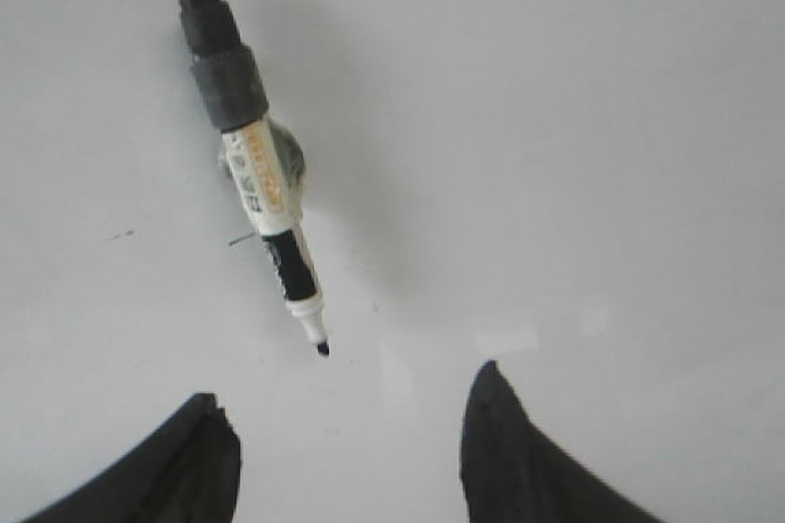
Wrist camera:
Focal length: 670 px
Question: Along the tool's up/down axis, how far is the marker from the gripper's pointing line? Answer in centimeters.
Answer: Up 3.6 cm

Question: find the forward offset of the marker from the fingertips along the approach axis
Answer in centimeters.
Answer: 12.5 cm

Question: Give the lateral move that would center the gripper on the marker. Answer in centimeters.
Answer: Left 2.7 cm

